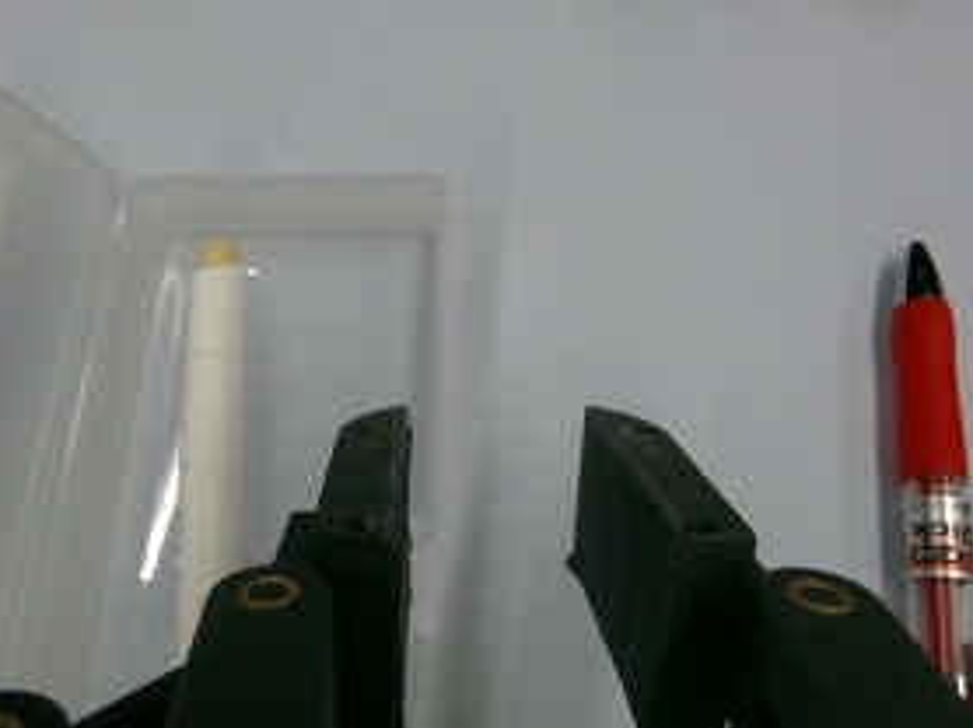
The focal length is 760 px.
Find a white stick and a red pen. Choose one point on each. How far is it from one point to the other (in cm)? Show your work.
White stick: pixel (211, 495), depth ≈ 15.1 cm
Red pen: pixel (939, 537), depth ≈ 13.9 cm
Difference in the image plane ≈ 13.7 cm
Depth difference = 15.1 - 13.9 = 1.2 cm
Distance = sqrt(difference in the image plane^2 + depth difference^2) = sqrt(13.7^2 + 1.2^2) = 13.8 cm
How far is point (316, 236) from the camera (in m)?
0.182
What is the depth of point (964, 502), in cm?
14.1
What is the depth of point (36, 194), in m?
0.153
